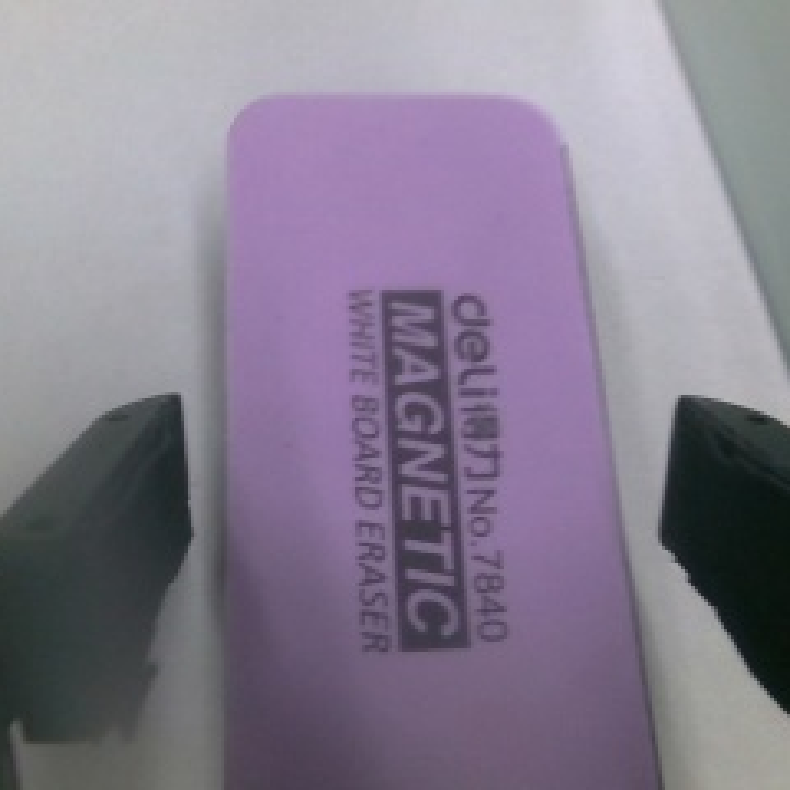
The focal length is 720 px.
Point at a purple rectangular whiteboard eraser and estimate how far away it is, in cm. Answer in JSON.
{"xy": [436, 666], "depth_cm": 8.3}
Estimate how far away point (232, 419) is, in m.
0.091
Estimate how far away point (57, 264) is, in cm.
12.6
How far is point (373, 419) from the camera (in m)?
0.092
